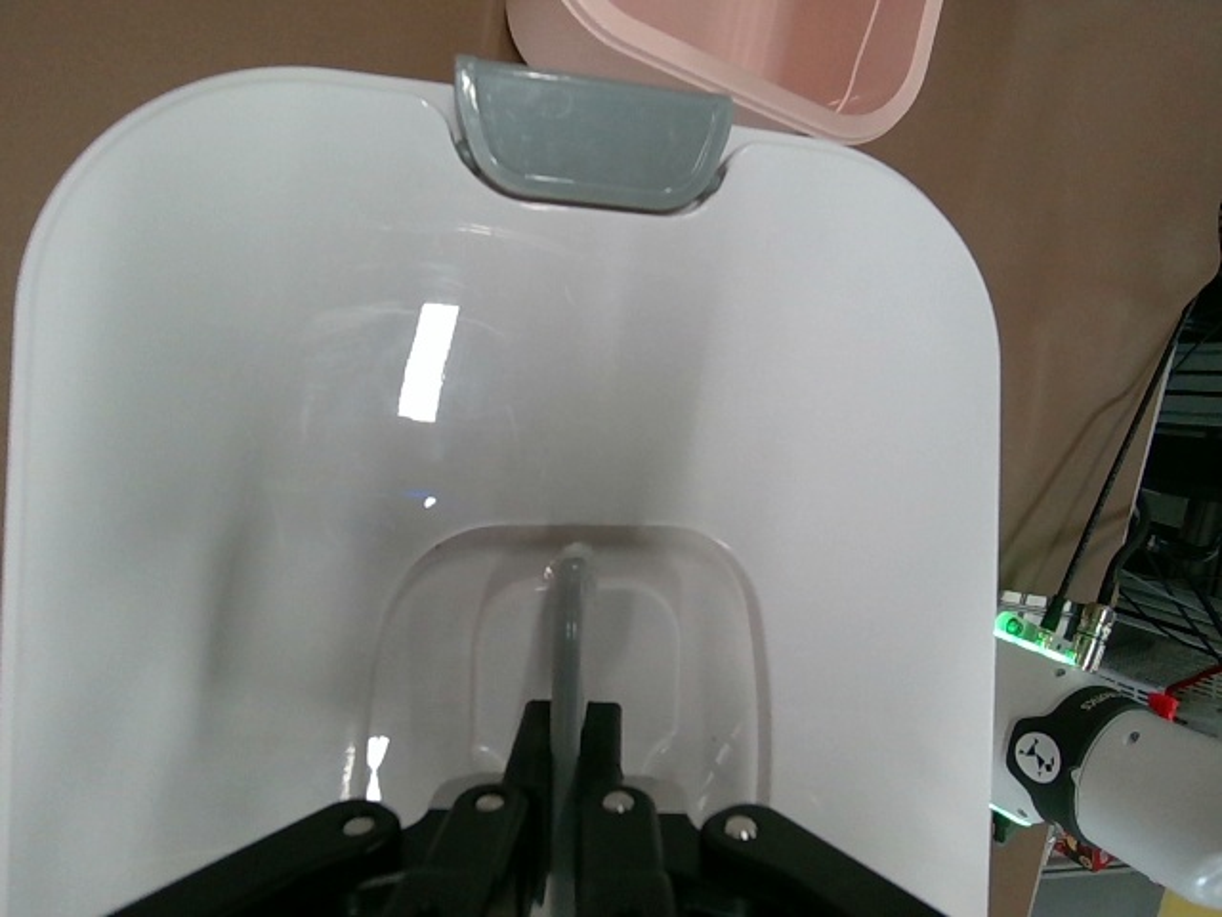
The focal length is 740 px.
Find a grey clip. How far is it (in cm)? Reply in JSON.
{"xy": [562, 138], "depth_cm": 15.8}
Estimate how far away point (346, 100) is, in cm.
15.3
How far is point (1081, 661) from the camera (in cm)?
64.2
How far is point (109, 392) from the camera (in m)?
0.151
